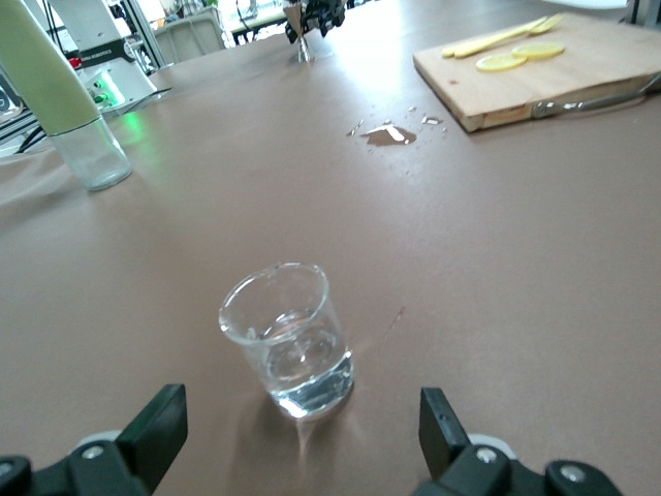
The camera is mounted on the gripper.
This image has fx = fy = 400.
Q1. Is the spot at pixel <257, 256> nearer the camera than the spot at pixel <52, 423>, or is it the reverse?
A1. the spot at pixel <52, 423>

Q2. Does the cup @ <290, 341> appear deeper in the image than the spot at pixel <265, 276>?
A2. nope

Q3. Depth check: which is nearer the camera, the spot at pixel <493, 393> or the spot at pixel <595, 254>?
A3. the spot at pixel <493, 393>

